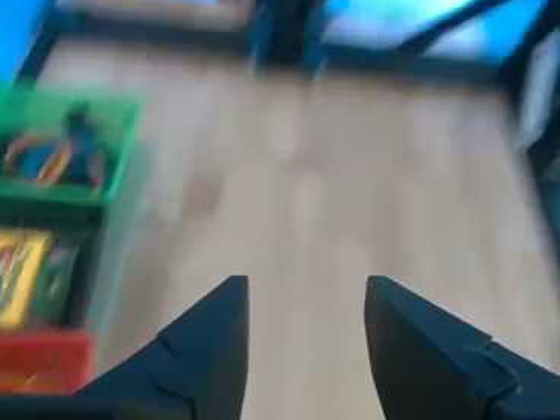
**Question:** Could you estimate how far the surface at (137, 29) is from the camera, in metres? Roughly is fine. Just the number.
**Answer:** 0.75

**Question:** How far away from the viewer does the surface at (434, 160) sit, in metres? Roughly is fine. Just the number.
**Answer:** 0.68

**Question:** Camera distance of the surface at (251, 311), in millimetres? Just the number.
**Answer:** 527

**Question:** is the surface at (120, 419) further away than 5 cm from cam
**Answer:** nope

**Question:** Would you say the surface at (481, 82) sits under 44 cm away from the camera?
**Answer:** nope

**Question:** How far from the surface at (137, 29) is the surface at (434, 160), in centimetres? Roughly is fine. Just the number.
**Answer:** 48

